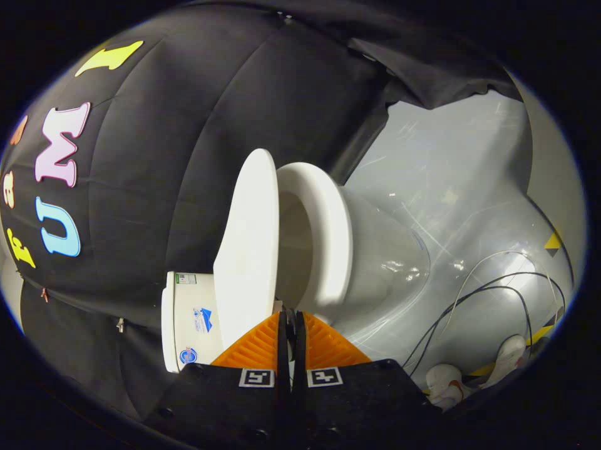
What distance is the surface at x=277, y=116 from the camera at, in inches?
Looks like 22.1 in.

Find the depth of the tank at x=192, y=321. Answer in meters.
Depth: 0.410 m.

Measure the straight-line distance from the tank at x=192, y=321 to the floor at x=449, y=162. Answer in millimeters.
I get 870 mm.

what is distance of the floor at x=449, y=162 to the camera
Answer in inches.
Roughly 18.3 in from the viewpoint.

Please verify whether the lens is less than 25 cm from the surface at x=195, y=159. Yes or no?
no

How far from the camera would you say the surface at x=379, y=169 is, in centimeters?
It's about 67.5 cm away.

